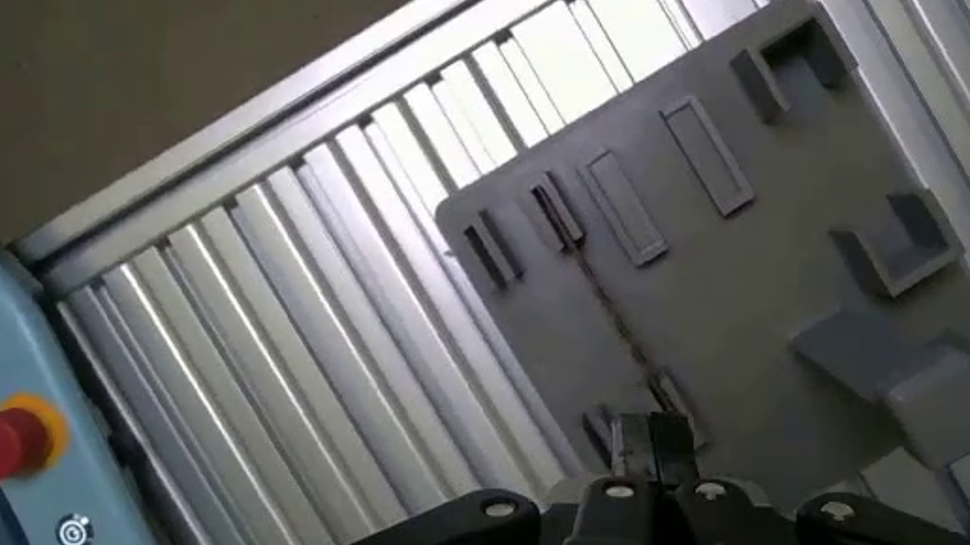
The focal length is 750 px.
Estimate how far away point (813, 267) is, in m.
0.356
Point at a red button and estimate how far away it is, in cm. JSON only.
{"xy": [17, 438], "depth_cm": 31.1}
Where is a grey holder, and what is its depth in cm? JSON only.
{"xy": [940, 391], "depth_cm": 22.1}
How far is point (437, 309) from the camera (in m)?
0.367
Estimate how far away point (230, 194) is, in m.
0.367
